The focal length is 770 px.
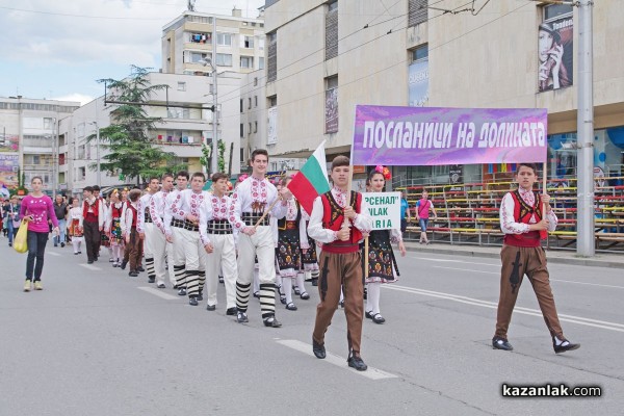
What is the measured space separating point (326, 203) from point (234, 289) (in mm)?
3724

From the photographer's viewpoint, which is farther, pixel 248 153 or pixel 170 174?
pixel 248 153

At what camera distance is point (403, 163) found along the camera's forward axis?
16.2 m

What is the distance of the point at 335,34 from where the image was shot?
132 ft

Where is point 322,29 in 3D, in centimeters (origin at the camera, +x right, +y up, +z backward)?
(59, 961, -4141)

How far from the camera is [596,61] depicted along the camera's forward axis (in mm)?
23562

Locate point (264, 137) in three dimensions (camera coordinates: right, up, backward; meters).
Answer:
(-4.28, 6.35, -69.50)

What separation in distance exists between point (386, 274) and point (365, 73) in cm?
2859

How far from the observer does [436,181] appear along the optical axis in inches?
1320

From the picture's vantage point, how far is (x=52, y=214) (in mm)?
13055

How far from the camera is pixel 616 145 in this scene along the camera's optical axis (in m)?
26.0

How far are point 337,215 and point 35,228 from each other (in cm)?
744

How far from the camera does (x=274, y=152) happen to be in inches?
1864

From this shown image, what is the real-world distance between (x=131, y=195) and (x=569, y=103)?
15404 millimetres

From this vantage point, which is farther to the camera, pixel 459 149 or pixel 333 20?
pixel 333 20

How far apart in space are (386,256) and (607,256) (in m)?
11.5

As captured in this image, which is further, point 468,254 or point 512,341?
point 468,254

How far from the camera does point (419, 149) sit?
17.0 metres

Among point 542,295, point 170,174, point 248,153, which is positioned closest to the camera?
point 542,295

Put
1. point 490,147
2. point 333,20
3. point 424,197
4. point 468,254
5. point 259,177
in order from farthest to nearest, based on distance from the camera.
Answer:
point 333,20
point 424,197
point 468,254
point 490,147
point 259,177

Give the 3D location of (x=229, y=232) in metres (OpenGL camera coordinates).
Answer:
(-1.11, -0.33, -10.34)

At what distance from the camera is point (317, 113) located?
42.0 m

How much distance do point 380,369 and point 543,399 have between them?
1.51 meters
